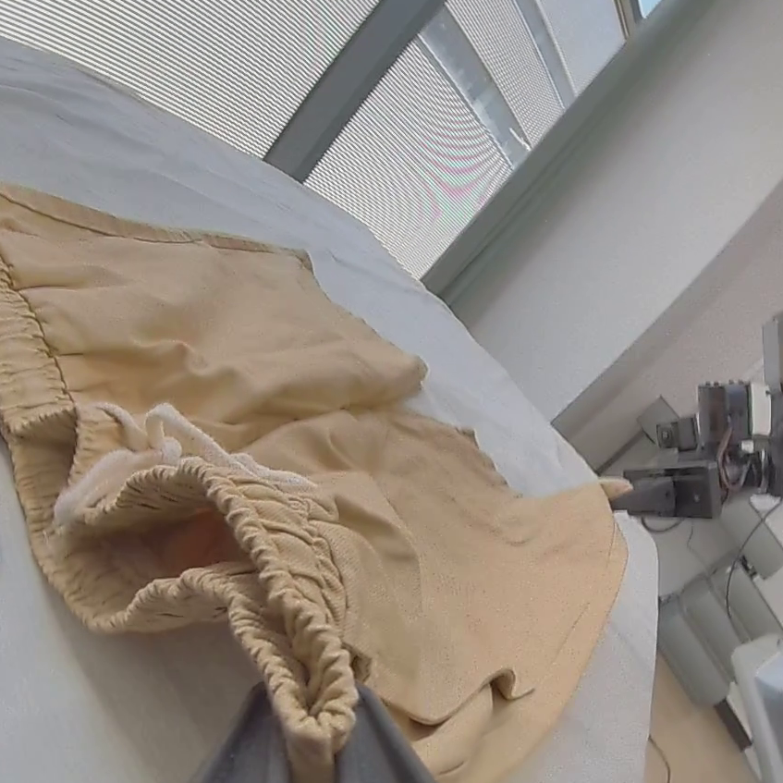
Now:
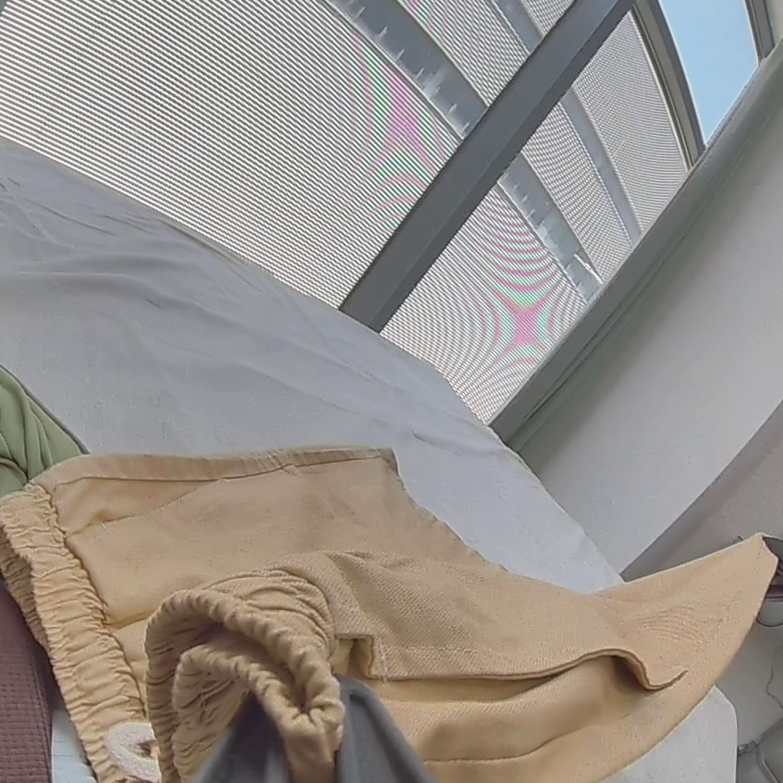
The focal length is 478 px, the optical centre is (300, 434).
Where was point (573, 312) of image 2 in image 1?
[498, 175]
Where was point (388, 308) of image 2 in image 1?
[308, 161]
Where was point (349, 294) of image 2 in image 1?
[269, 150]
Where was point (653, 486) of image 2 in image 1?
[576, 345]
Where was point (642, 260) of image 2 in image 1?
[570, 123]
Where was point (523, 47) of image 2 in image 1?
out of view
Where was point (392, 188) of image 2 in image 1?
[312, 38]
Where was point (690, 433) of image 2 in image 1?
[612, 295]
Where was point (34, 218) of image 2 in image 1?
out of view
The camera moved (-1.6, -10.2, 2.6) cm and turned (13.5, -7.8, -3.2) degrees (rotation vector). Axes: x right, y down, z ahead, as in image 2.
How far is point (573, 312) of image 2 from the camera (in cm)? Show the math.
Match in image 1: (498, 175)
Lens distortion: too large to triangulate
Depth ~ 197.5 cm
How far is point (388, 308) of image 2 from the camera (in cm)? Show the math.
Match in image 1: (308, 161)
Lens distortion: too large to triangulate
Depth ~ 152.9 cm
